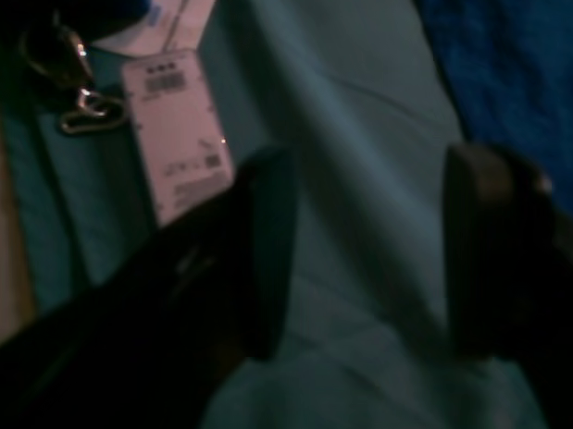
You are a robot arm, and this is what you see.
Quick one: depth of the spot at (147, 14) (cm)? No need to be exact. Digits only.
37
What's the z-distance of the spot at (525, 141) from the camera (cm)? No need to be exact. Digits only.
32
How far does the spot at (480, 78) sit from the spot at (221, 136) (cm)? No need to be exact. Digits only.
18
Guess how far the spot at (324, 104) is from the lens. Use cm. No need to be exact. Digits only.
34
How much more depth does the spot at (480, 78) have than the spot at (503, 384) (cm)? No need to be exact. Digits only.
8
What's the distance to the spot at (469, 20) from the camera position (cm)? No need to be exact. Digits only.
36
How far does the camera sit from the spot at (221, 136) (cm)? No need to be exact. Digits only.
31
